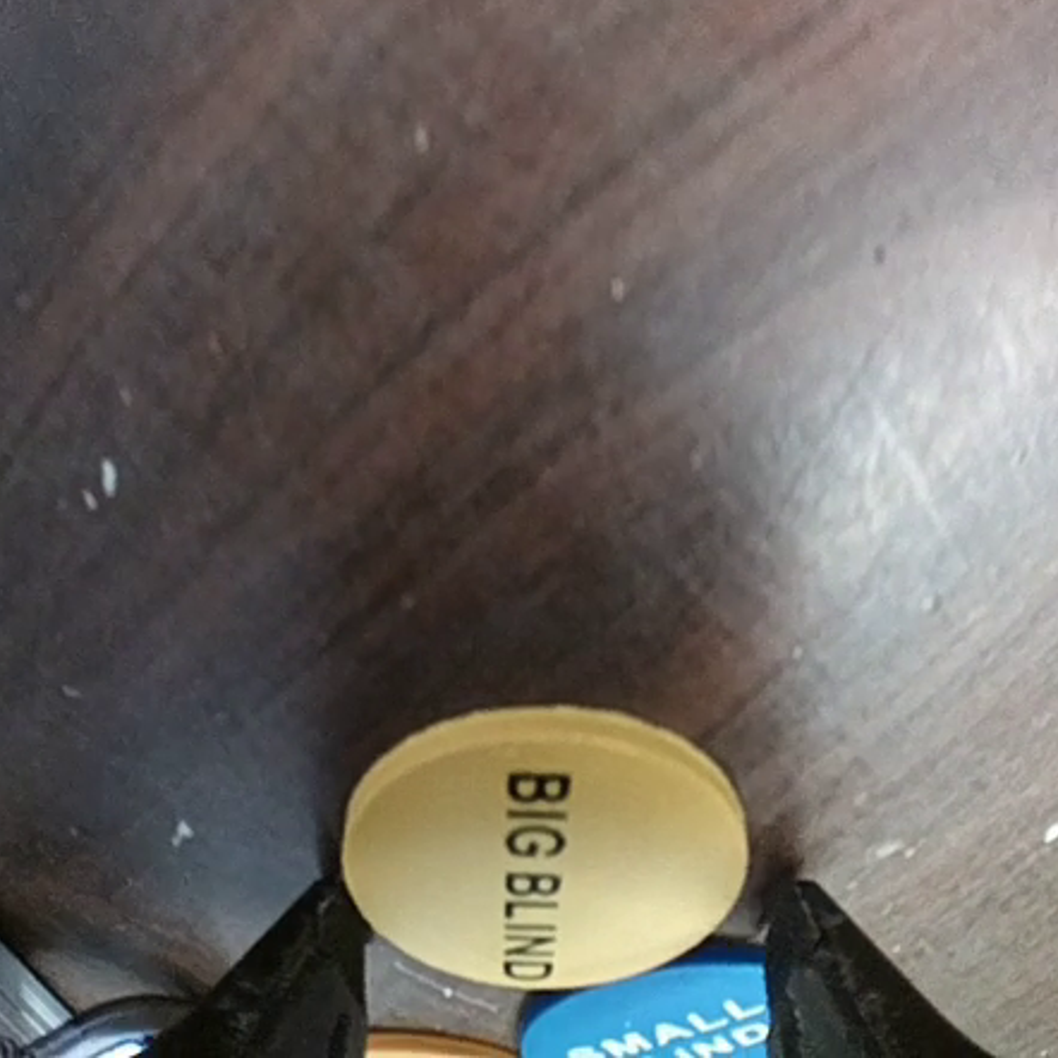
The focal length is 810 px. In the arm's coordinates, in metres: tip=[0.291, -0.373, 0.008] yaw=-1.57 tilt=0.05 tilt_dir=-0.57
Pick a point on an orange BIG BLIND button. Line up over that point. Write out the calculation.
Orange BIG BLIND button: at (542, 846)
Where the gripper would land: (565, 925)
Offset right in the image ≈ -0.003 m
Offset up in the image ≈ 0.019 m
Image right, in the arm's axes = (cos(yaw), sin(yaw)) = (cos(-1.57), sin(-1.57)) = (0.001, -1.000)
Image up, in the arm's axes = (-sin(yaw), cos(yaw)) = (1.000, 0.001)
Move = offset right · image right + offset up · image up = -0.003 · (0.001, -1.000) + 0.019 · (1.000, 0.001) = (0.019, 0.003) m
New position = tip + move = (0.291, -0.373) + (0.019, 0.003) = (0.310, -0.370) m
Distance to move = √(0.019² + 0.003²) = 0.019 m
Lined up already (within 0.02 m)? 0.019 < 0.02, so yes
